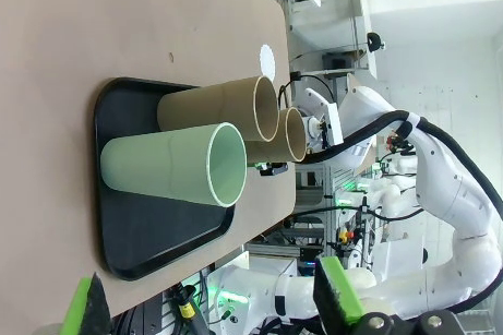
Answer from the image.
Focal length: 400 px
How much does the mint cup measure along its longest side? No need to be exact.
169 mm
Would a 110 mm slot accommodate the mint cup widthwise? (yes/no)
Yes
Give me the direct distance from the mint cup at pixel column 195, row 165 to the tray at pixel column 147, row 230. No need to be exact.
202 mm
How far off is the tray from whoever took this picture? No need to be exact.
533 mm
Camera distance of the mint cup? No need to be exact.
377 mm
